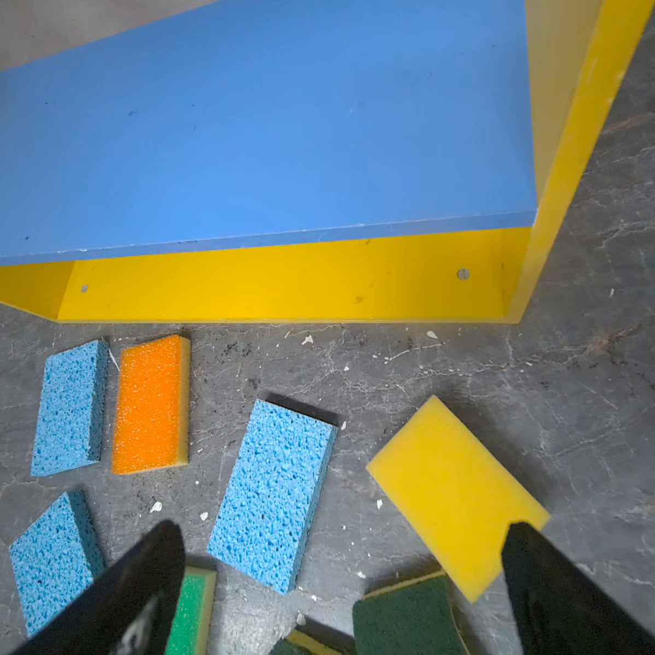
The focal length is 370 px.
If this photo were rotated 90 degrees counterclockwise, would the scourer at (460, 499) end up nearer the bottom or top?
top
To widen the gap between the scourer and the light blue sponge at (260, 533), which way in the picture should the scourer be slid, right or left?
right
